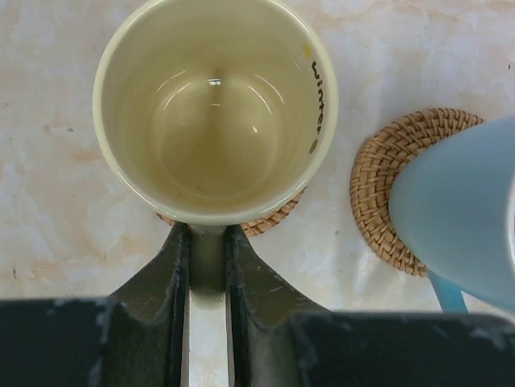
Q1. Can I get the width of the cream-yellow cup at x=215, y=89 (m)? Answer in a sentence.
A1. To grasp the cream-yellow cup at x=215, y=89, the gripper must open about 0.075 m.

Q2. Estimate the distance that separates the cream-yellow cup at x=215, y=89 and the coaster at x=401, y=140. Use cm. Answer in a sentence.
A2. Measured in 3D, the distance from the cream-yellow cup at x=215, y=89 to the coaster at x=401, y=140 is 12.3 cm.

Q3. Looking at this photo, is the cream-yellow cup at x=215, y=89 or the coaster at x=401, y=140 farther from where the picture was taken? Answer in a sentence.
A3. As for the cream-yellow cup at x=215, y=89 and the coaster at x=401, y=140, the farther away is the coaster.

